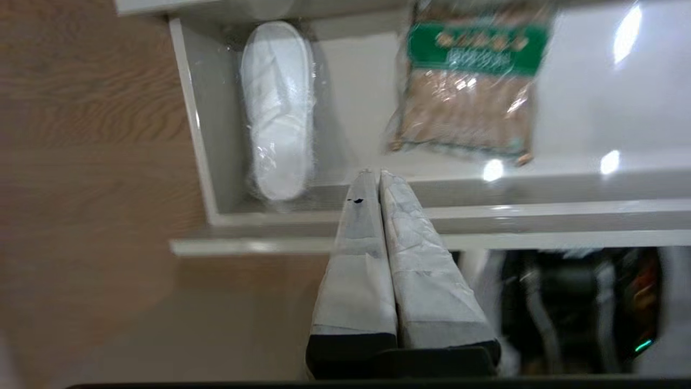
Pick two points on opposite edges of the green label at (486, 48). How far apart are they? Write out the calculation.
Real size ≈ 16.8 cm
Edge pixels: (407, 47), (543, 50)
Apparent size = √((543 − 407)² + (50 − 47)²) = 136 px
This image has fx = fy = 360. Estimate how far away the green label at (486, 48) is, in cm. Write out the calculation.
Distance from the camera = focal length × real size ÷ apparent size = 360 × 16.8 ÷ 136 = 44.5 cm
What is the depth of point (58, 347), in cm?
123.2
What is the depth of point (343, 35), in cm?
55.7
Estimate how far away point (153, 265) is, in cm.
118.0
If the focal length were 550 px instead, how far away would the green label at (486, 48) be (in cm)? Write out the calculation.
Distance from the camera = focal length × real size ÷ apparent size = 550 × 16.8 ÷ 136 = 67.9 cm
